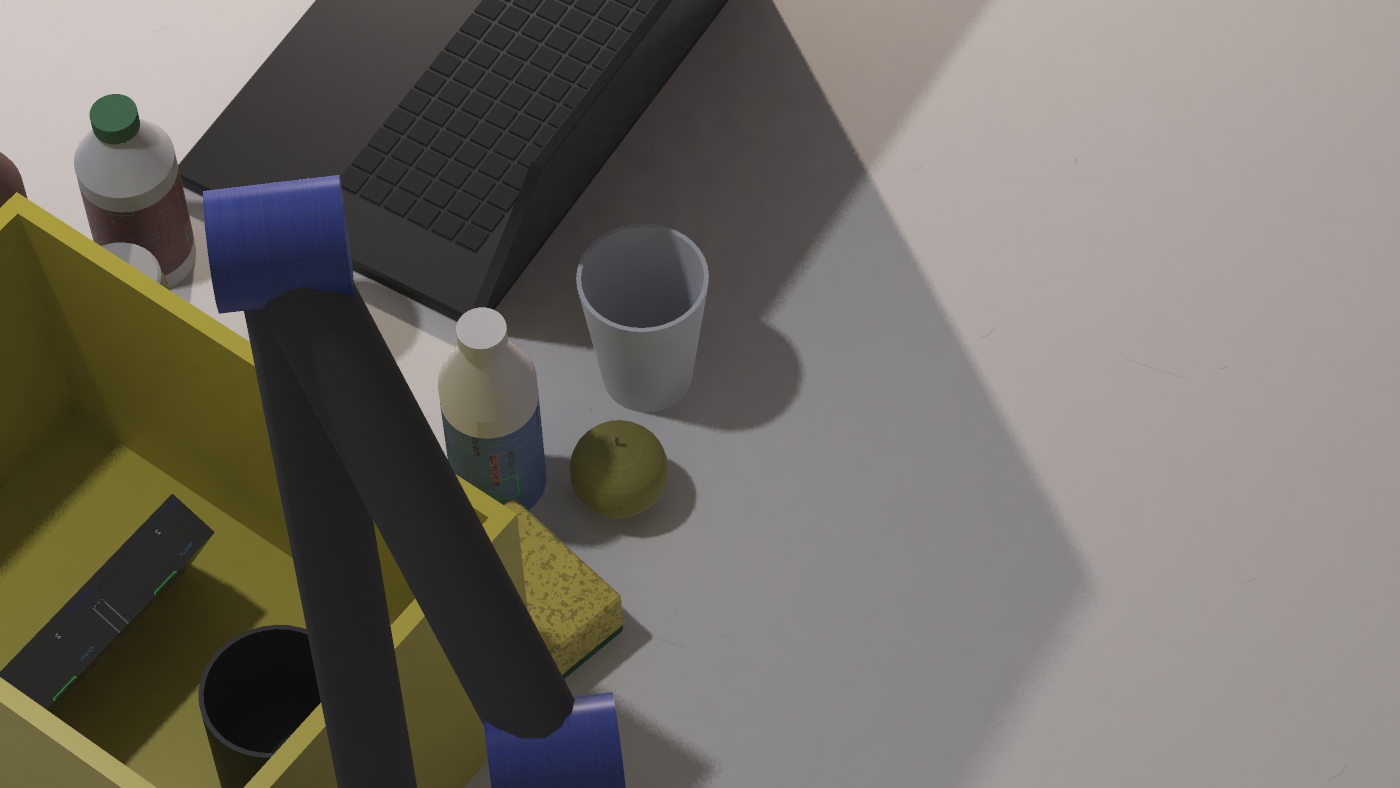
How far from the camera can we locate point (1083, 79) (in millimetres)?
2482

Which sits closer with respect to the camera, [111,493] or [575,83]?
[111,493]

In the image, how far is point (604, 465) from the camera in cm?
225.2

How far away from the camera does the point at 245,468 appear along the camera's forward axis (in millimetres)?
2220

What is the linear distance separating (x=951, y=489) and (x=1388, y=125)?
1.373ft

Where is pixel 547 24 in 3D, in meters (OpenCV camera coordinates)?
(-0.105, -0.253, 2.499)

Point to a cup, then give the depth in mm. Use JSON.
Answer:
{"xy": [644, 296], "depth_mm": 2333}

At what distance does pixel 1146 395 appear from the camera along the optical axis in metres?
2.34

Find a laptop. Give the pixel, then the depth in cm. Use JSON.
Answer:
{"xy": [449, 125], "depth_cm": 245.2}

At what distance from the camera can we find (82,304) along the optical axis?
2.20m

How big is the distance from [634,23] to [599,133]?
0.20 m

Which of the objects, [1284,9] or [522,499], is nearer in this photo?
[522,499]

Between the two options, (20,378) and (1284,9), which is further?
(1284,9)

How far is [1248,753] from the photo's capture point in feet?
7.20

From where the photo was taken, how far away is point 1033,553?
2.27 metres

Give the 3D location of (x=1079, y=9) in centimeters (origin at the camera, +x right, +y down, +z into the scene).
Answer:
(26.2, -26.5, 251.6)

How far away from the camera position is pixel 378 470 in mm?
1553

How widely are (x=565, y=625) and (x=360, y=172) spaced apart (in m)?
0.39

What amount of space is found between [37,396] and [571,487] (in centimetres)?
34.0
